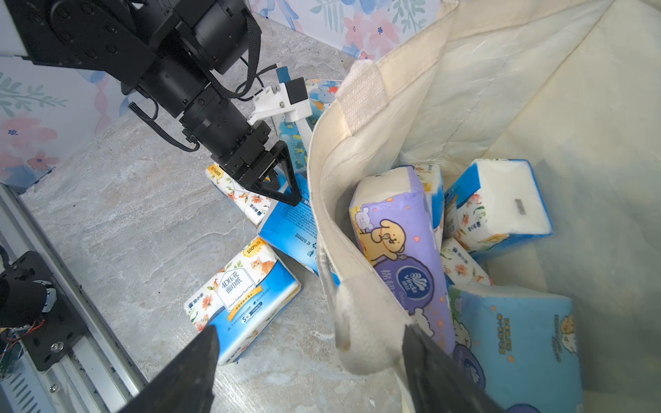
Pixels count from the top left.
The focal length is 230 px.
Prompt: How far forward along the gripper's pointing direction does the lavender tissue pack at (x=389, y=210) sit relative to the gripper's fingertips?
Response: About 3.6 inches.

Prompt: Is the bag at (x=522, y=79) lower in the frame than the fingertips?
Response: No.

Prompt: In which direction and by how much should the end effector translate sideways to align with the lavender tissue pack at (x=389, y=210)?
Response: 2.1 inches right, roughly.

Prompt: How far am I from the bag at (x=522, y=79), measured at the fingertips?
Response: Something like 11.5 inches.

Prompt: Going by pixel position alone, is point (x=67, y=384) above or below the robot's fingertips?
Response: Point (x=67, y=384) appears below the robot's fingertips in the picture.

